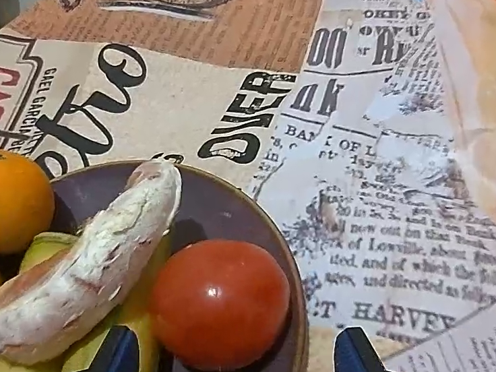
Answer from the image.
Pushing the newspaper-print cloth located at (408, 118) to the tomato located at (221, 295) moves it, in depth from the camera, closer
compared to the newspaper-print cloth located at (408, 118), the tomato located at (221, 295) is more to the left in this shot.
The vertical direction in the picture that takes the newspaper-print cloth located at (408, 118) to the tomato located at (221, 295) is down.
